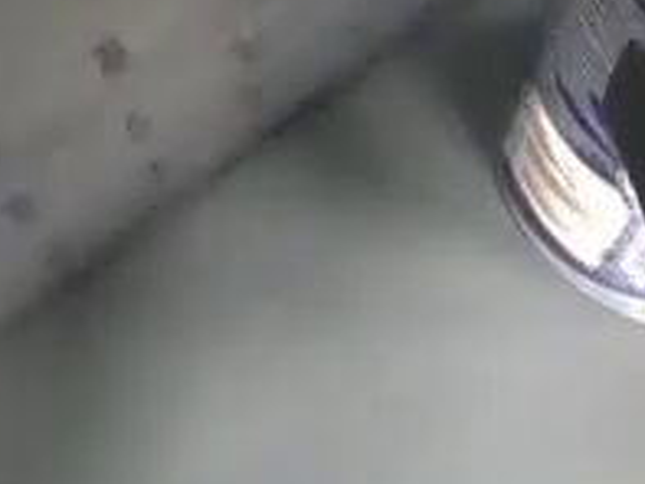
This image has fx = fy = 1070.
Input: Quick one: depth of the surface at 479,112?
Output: ~242 mm
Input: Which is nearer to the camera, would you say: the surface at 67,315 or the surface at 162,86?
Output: the surface at 162,86
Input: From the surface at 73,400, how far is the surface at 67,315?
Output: ~18 mm
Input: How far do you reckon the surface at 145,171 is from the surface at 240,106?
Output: ~23 mm
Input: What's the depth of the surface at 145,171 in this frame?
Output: ~210 mm
